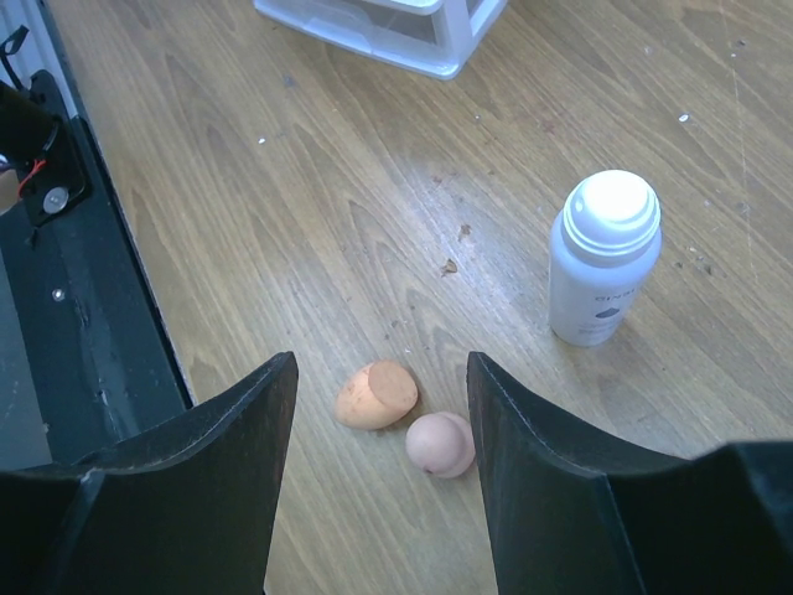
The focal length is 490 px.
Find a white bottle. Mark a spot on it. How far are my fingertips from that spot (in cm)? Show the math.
Where the fingertips would meet: at (380, 364), depth ≈ 14.9 cm
White bottle: at (607, 228), depth ≈ 16.9 cm
Forward = object depth - fingertip depth = 16.9 - 14.9 = 2.0 cm
Right of the fingertips ≈ 7.8 cm
Down from the fingertips ≈ -4.5 cm
Straight-line distance = sqrt(forward^2 + right^2 + down^2) = sqrt(2.0^2 + 7.8^2 + (-4.5)^2) = 9.2 cm
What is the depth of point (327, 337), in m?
0.35
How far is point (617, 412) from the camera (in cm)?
28.7
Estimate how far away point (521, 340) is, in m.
0.32
